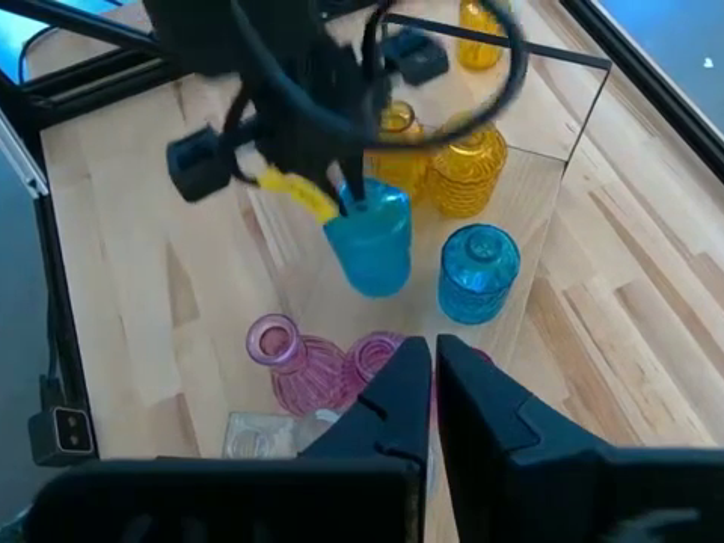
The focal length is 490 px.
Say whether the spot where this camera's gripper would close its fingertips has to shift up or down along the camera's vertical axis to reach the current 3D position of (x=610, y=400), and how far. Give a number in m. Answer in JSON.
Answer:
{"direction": "down", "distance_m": 0.105}

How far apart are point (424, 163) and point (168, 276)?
316 mm

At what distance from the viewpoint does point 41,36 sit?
75.4 centimetres

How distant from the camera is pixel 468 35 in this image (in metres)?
0.422

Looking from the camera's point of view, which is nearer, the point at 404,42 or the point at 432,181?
the point at 404,42

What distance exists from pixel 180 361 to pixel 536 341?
0.368 meters

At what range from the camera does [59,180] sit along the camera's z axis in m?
0.639

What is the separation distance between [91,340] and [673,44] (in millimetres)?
2034

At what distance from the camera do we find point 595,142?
1.868 ft

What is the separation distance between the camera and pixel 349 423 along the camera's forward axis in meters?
0.066

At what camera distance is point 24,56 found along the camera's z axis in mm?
741

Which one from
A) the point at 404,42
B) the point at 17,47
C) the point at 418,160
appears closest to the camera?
the point at 404,42

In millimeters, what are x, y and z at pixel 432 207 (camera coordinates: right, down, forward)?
(74, -67, 509)

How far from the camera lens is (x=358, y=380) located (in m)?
0.344

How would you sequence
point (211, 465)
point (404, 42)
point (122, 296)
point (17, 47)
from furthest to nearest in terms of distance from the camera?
point (17, 47)
point (122, 296)
point (404, 42)
point (211, 465)

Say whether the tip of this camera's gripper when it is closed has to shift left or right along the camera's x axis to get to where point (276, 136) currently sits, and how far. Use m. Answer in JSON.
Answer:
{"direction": "left", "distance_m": 0.066}

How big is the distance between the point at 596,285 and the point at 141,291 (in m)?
0.496

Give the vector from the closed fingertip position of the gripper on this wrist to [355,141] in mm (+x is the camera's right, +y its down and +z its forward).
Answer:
(-19, -88, 152)

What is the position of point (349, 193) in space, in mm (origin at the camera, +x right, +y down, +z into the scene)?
(-9, -57, 359)

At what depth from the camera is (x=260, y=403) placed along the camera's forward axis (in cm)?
49.3

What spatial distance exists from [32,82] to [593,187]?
74.9cm

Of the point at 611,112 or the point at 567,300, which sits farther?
the point at 611,112

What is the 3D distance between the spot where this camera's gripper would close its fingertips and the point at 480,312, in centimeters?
33.2

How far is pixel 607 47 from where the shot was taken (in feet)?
2.026

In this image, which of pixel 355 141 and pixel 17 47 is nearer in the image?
pixel 355 141

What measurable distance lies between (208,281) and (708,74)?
186.9cm

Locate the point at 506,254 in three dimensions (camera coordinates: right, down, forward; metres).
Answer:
(0.113, -0.014, 0.378)
